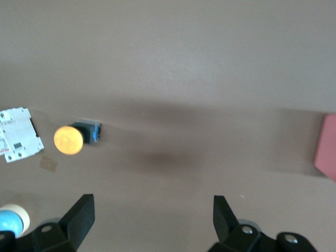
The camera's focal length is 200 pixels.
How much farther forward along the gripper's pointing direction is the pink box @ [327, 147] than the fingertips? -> About 17cm along the axis.
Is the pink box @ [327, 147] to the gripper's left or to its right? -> That's right.
